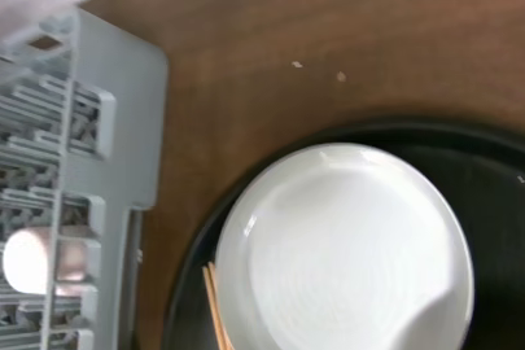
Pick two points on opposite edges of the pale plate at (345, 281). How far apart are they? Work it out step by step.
Real size ≈ 18.2 cm
Edge pixels: (219, 293), (471, 272)
Size in the image = sqrt((471 - 219)^2 + (293 - 272)^2) = 253 px
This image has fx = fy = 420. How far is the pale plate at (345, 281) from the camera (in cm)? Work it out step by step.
Depth = focal length * real size / size in the image = 420 * 18.2 / 253 = 30.2 cm
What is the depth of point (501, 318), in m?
0.244
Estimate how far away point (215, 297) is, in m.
0.366
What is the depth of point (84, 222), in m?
0.388
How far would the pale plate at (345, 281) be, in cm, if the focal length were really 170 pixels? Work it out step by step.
Depth = focal length * real size / size in the image = 170 * 18.2 / 253 = 12.2 cm
